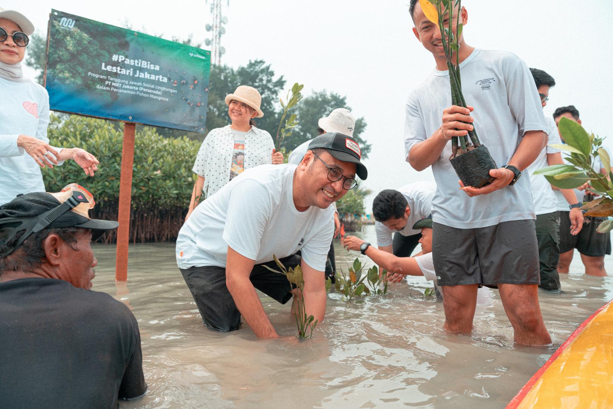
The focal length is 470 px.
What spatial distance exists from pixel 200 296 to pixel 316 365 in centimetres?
114

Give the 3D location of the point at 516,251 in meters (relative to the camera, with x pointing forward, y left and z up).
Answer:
(2.59, -1.16, -0.26)

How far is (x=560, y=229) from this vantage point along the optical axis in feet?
18.3

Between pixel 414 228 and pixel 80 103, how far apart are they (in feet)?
11.8

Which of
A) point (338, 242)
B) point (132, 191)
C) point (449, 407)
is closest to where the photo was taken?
point (449, 407)

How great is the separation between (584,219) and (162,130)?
33965mm

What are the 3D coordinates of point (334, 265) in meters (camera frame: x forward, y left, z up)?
(5.35, -0.32, -0.70)

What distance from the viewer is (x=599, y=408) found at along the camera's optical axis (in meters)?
1.38

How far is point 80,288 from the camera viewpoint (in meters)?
1.64

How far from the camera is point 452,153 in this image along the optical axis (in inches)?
101

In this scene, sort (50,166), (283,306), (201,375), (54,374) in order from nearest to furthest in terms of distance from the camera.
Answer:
(54,374) → (201,375) → (50,166) → (283,306)

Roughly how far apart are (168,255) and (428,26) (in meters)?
6.63

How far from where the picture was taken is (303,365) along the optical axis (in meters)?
2.48

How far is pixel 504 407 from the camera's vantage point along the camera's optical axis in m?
1.91

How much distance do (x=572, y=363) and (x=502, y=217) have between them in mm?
1106

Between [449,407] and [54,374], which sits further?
[449,407]

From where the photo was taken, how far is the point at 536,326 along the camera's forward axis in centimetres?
264

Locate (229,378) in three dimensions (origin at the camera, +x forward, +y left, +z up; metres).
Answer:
(2.28, 0.37, -0.84)

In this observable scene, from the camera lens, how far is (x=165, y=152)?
1123 cm

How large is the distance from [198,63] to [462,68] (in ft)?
12.1

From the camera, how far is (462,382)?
2.20 meters

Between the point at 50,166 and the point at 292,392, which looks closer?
the point at 292,392

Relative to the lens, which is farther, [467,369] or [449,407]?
[467,369]
